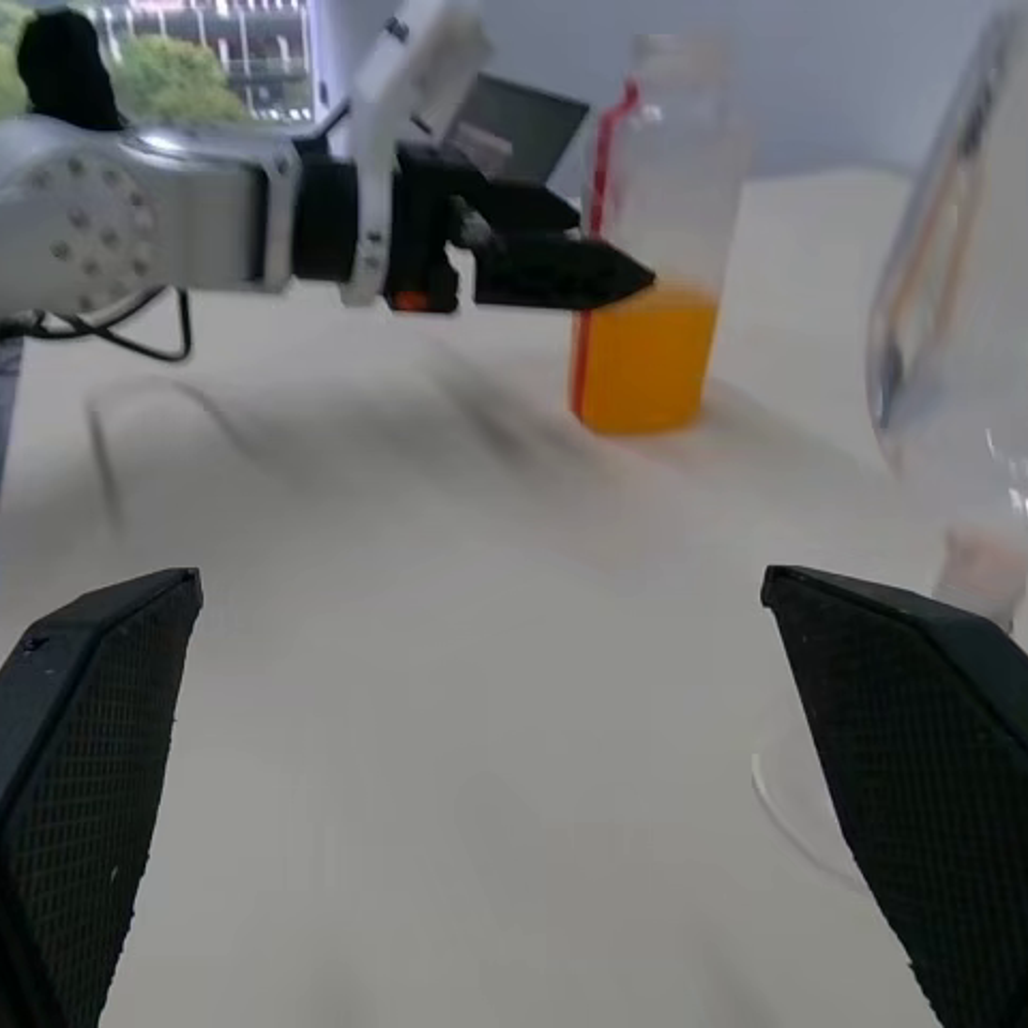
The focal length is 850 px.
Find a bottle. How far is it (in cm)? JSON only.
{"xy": [669, 159], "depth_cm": 34.1}
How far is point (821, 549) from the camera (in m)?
0.31
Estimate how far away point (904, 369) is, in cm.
15.2
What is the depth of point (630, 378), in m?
0.38
